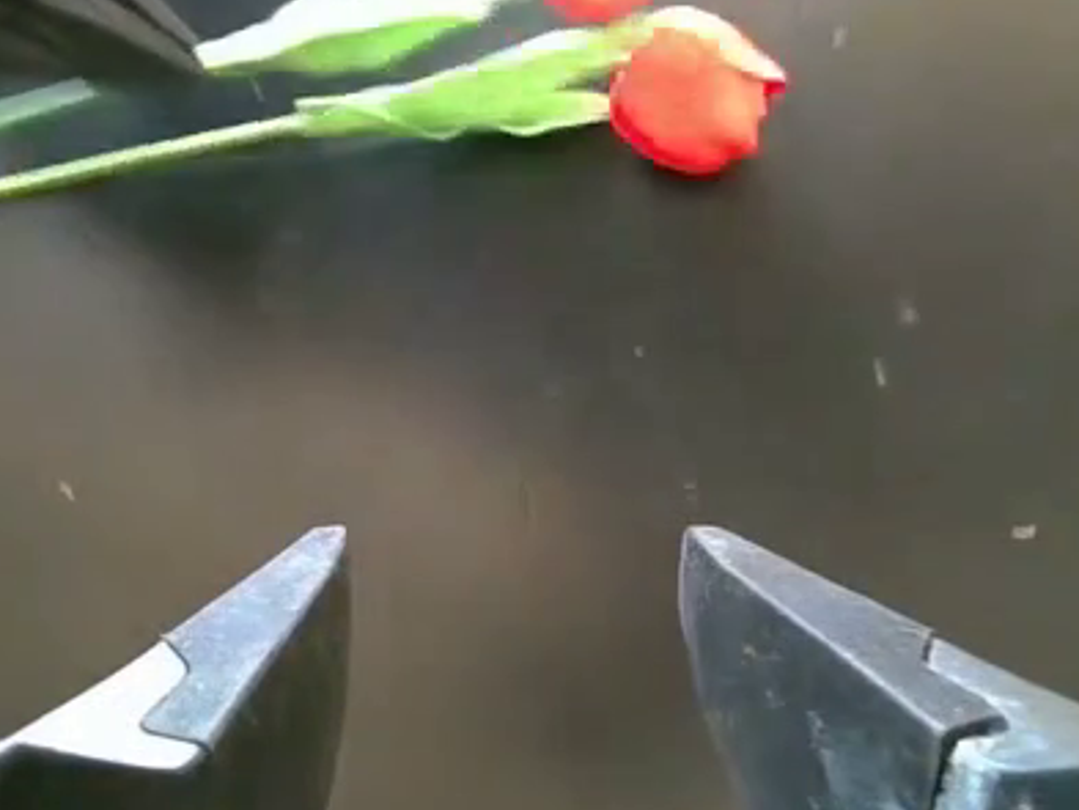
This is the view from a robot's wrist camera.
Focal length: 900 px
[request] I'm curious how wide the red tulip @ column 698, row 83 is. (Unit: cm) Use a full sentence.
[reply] The physical width of the red tulip @ column 698, row 83 comes out to 4.4 cm.
